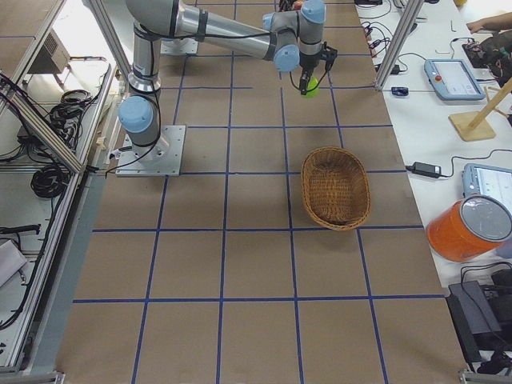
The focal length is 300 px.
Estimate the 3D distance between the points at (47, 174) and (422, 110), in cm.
226.3
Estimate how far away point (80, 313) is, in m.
0.929
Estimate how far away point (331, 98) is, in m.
1.390
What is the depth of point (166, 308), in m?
0.935
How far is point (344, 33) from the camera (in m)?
1.639
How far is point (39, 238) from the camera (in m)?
1.749
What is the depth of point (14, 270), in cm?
161.1
